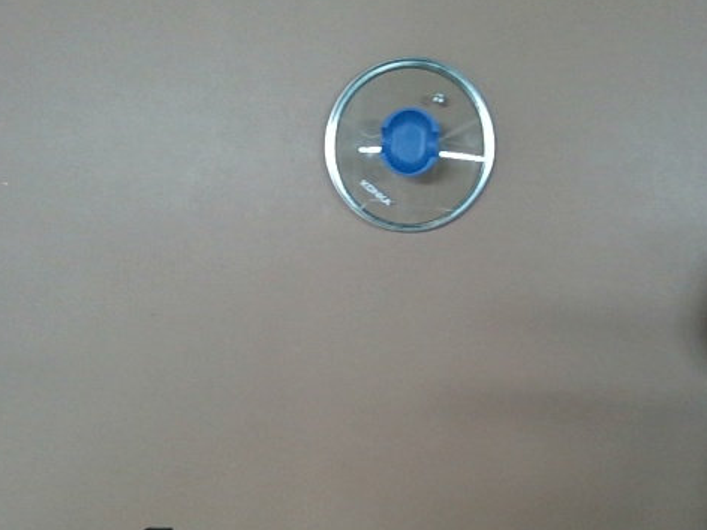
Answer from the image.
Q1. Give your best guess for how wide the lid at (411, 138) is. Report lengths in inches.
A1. I'd say 6.8 in.

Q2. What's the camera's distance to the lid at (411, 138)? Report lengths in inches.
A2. I'd estimate 21.4 in.

